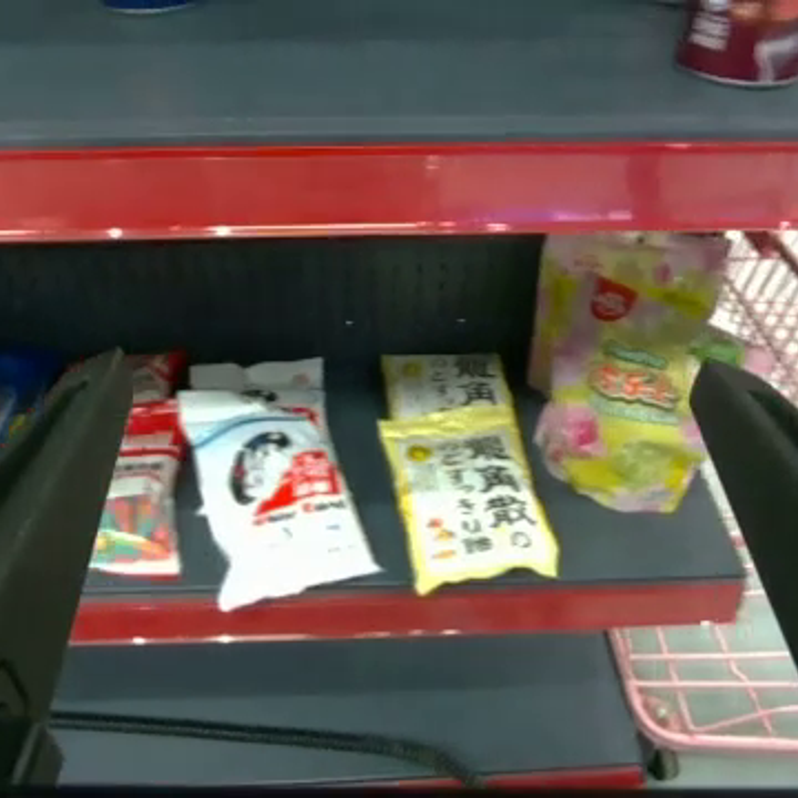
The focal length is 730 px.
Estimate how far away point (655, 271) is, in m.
0.656
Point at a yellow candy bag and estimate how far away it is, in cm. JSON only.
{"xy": [475, 517], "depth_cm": 62.3}
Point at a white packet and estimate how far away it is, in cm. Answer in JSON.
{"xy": [278, 502], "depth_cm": 61.2}
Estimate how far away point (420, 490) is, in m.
0.644
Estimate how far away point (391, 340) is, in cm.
76.7
